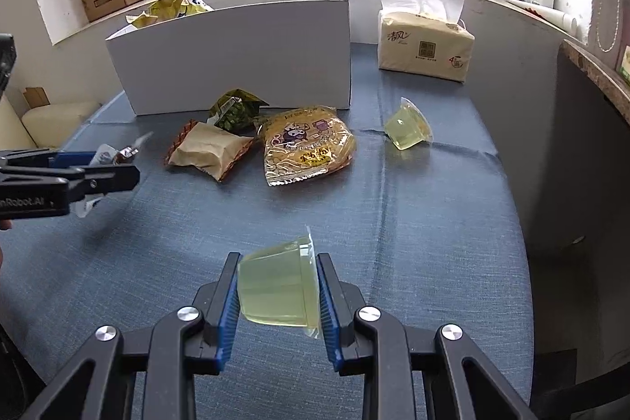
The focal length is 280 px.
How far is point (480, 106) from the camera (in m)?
0.430
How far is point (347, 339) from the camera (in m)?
0.069
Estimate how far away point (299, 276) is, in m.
0.096
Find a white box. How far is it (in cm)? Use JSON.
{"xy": [277, 42], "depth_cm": 24.0}
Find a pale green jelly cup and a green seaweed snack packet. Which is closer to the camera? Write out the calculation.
Pale green jelly cup: at (277, 286), depth ≈ 9.6 cm
Green seaweed snack packet: at (235, 111), depth ≈ 24.4 cm
Depths: 9.6 < 24.4
Closer: pale green jelly cup
